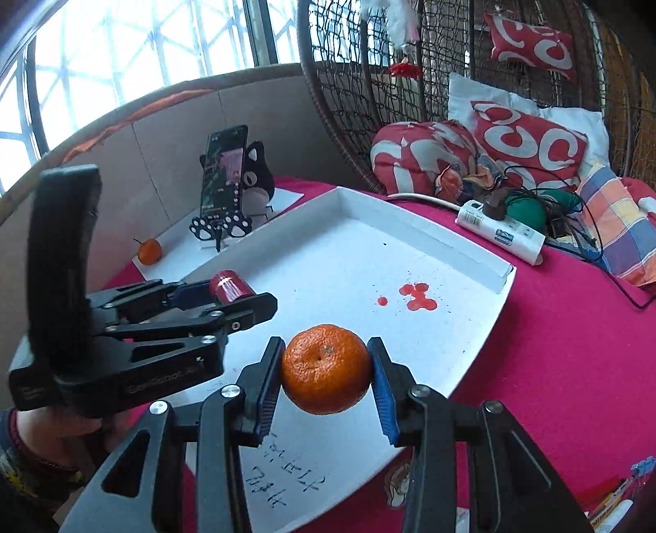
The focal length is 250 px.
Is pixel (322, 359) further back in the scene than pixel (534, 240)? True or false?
false

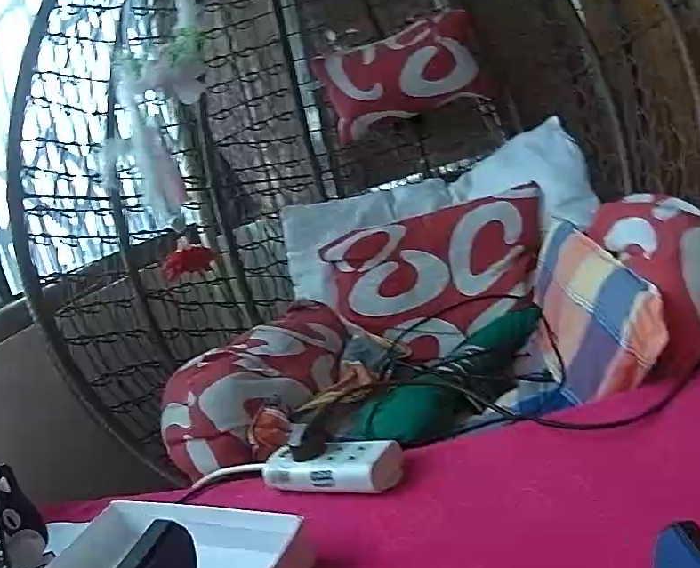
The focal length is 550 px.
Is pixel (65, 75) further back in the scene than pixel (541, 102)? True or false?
false

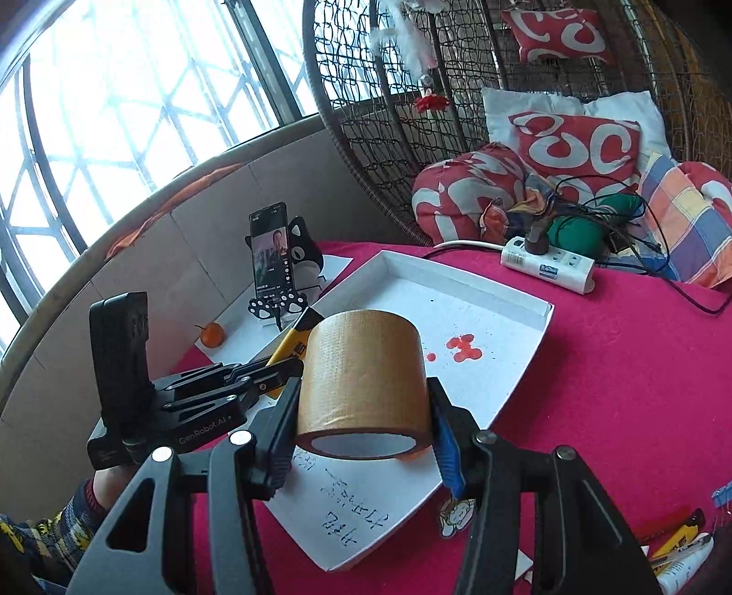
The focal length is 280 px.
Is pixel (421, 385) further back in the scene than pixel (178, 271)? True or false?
false

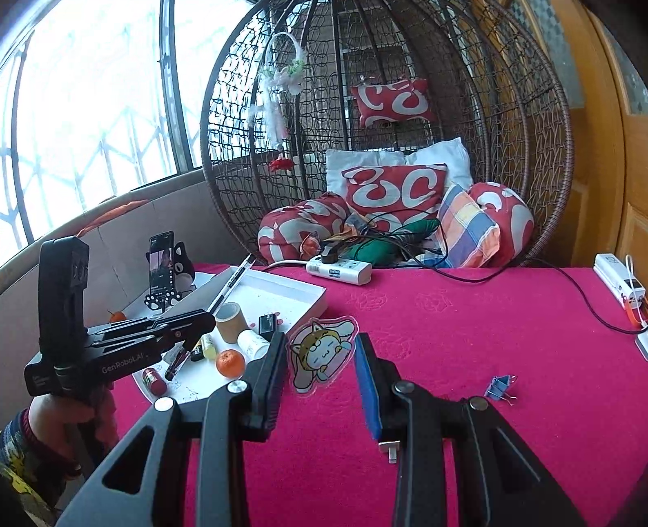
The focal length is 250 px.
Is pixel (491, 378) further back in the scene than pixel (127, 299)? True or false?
false

